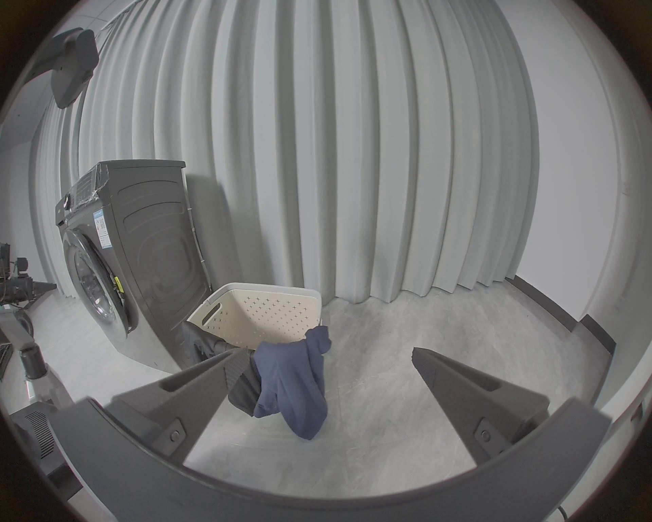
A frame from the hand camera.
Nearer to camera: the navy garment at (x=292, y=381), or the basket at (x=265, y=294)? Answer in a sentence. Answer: In this photo, of the navy garment at (x=292, y=381) and the basket at (x=265, y=294), the one closer to the camera is the navy garment.
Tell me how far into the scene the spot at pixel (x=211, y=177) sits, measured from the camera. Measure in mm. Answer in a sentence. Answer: The spot at pixel (x=211, y=177) lies at roughly 729 millimeters from the camera.
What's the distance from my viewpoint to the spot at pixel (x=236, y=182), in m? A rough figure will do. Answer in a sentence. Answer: Measured from the camera, the spot at pixel (x=236, y=182) is 0.72 meters away.
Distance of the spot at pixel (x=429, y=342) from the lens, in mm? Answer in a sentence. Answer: The distance from the camera to the spot at pixel (x=429, y=342) is 721 millimeters.
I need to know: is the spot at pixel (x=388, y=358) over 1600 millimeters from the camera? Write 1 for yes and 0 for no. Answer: 0
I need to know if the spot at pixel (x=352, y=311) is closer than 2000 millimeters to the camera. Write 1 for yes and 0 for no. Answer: 1
